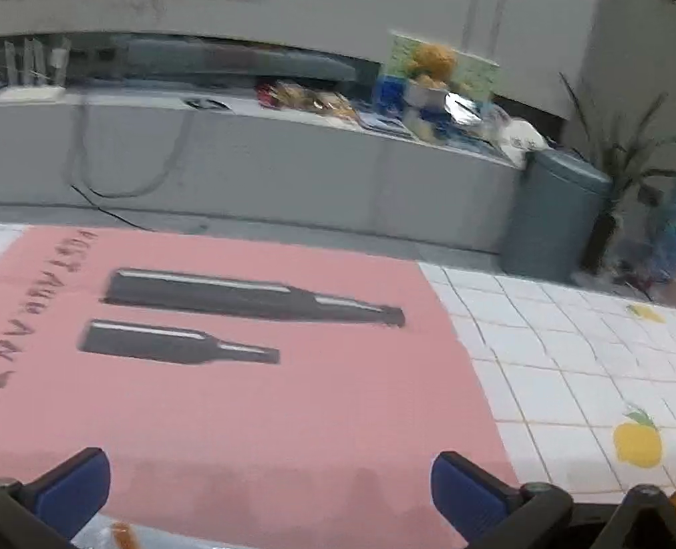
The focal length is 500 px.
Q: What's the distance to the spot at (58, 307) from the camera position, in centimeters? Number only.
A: 23.8
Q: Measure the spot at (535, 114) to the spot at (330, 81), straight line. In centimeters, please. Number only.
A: 75.5
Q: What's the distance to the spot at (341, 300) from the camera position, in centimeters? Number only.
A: 29.9
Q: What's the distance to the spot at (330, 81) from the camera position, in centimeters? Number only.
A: 154.6
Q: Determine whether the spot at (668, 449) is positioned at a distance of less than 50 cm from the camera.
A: yes
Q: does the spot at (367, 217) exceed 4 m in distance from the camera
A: no
